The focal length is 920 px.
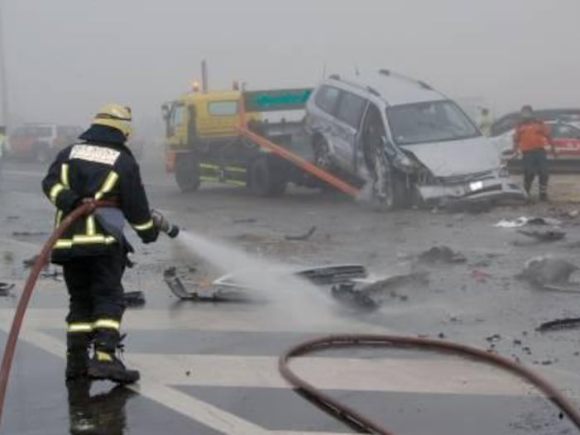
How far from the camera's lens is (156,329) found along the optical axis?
680cm

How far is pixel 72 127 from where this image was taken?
34.3 metres

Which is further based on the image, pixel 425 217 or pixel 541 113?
pixel 541 113

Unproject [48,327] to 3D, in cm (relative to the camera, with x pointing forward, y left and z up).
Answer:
(687, 182, -83)

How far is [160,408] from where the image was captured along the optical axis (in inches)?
192

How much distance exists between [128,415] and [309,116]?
11818 millimetres

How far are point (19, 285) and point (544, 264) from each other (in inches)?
193

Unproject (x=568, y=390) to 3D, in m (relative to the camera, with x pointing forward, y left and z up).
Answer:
(4.99, -1.51, -0.94)

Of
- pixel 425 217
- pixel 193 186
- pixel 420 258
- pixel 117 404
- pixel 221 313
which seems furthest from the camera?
pixel 193 186

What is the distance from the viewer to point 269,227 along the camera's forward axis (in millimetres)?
12950

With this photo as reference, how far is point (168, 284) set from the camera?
8.22m

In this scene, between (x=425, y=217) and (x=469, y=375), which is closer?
(x=469, y=375)

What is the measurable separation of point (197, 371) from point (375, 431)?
1.57 meters

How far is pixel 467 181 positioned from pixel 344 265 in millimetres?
5430

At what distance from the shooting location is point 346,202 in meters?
16.2

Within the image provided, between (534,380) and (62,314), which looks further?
(62,314)

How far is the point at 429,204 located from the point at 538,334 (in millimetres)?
7521

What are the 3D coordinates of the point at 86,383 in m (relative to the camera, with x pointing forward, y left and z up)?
(5.36, 1.19, -0.97)

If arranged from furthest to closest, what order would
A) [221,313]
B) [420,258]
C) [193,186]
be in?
[193,186]
[420,258]
[221,313]

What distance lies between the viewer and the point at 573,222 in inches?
478

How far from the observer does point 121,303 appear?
532cm

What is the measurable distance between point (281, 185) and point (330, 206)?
1760 mm

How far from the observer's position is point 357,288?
305 inches
